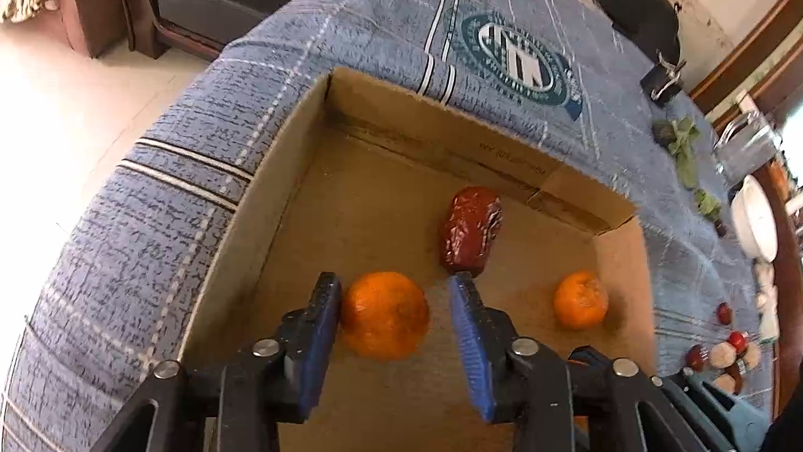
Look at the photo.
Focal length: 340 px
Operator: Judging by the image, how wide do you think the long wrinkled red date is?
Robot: 24 millimetres
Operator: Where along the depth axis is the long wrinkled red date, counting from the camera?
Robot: 145 millimetres
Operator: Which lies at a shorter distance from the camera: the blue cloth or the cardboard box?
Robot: The cardboard box
